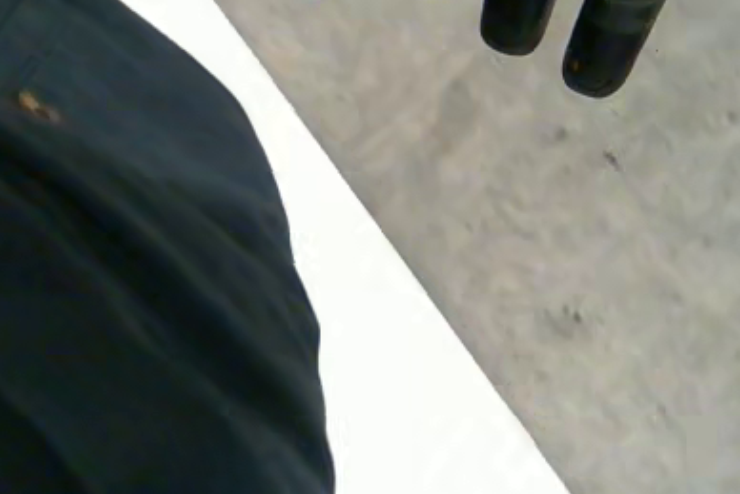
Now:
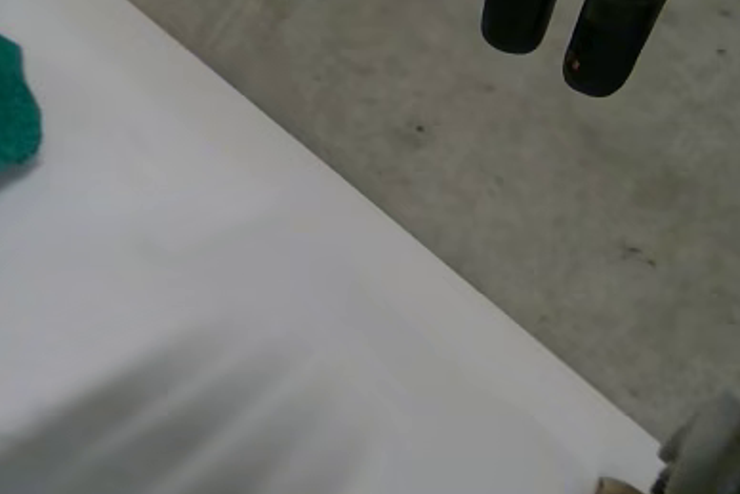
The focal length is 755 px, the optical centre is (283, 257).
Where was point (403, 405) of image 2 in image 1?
out of view
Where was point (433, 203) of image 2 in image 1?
[572, 411]
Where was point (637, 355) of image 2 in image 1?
out of view
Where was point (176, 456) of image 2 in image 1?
out of view
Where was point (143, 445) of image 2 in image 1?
out of view
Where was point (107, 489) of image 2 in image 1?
out of view
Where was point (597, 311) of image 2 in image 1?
out of view
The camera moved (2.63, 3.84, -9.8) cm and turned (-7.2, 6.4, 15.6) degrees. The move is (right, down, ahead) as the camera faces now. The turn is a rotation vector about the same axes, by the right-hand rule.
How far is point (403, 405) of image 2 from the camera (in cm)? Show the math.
Same point in image 1: out of view, so can't triangulate
Estimated depth ≈ 39.2 cm
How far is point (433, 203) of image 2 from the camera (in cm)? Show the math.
Same point in image 1: (572, 411)
Lens distortion: small
With the camera's turn undone = (572, 411) rotated by (7.2, -6.4, -15.6) degrees = (494, 244)
Disparity in x = 494 - 433 = 61 px
Pixels from centre = 494 - 283 = 211 px
Depth = (focal length · move right - pixels from centre · move ahead) / disparity = (755 · 2.63 - 211 · (-9.8)) / 61 = (1985.65 - (-2067.8)) / 61 = 4053.45 / 61 = 66.5 cm
